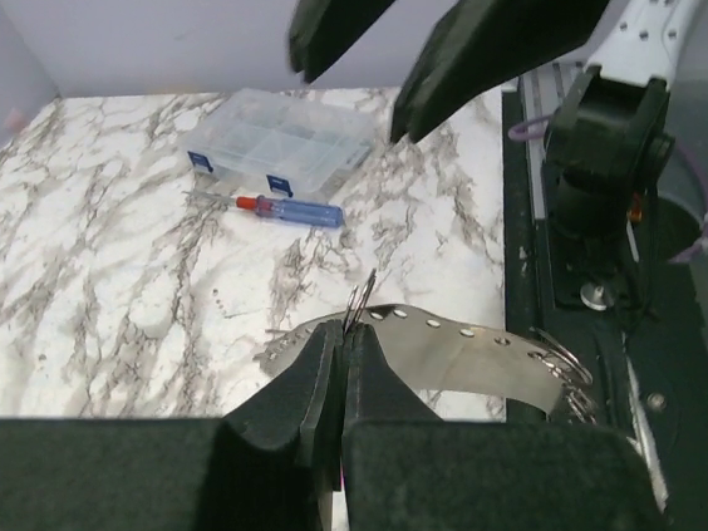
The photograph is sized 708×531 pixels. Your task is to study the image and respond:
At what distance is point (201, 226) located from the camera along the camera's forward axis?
54.6 cm

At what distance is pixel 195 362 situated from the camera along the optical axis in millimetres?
431

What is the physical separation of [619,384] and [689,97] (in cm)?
41.4

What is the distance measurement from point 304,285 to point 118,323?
18.1 cm

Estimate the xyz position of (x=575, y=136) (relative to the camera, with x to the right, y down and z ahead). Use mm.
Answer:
(167, -97, 364)

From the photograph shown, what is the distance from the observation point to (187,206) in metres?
0.573

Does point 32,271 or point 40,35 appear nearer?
point 32,271

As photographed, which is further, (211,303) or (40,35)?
(40,35)

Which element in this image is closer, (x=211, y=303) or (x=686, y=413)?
(x=686, y=413)

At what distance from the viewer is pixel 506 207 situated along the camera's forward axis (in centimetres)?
50.5

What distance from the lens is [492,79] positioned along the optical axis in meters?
0.139

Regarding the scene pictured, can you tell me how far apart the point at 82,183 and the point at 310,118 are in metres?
0.310

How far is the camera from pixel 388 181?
552 mm

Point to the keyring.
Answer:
[362, 295]

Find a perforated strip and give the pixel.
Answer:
[441, 368]

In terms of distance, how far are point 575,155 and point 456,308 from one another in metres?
0.157

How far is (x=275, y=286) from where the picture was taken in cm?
47.3

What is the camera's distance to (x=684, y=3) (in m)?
0.339

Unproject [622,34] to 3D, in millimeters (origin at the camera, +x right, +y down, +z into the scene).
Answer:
(199, -171, 358)
